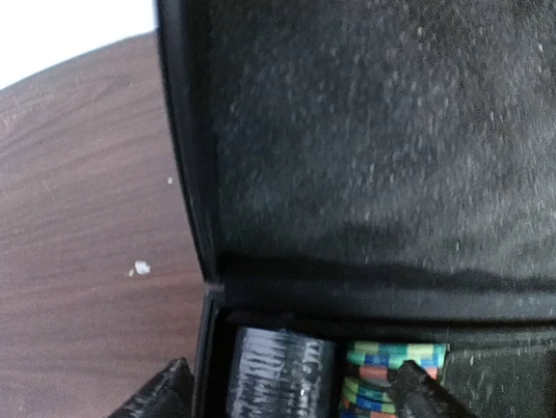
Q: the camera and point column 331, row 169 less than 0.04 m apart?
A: nope
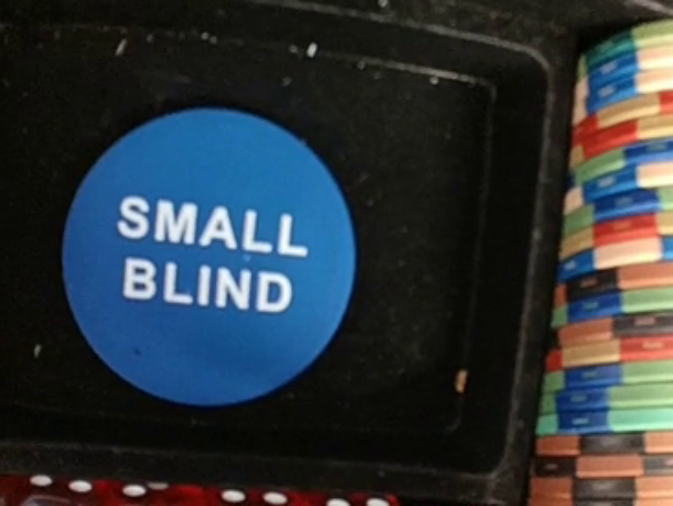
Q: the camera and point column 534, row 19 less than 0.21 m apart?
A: yep
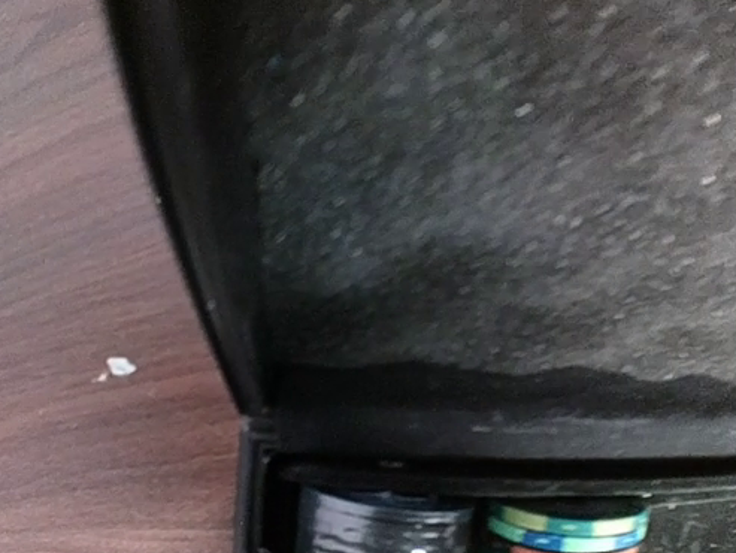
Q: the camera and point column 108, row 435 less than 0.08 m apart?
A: nope
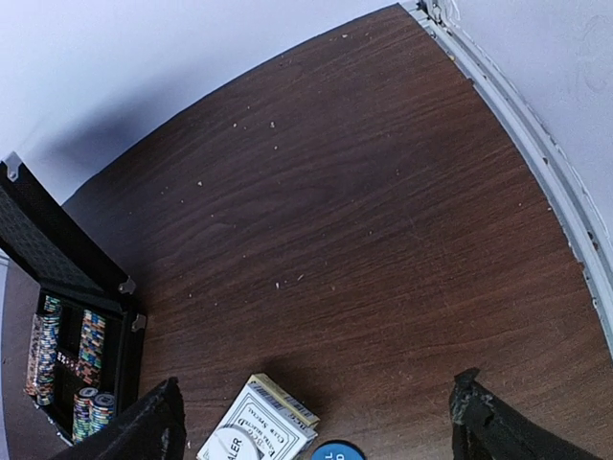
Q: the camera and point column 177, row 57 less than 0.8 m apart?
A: yep
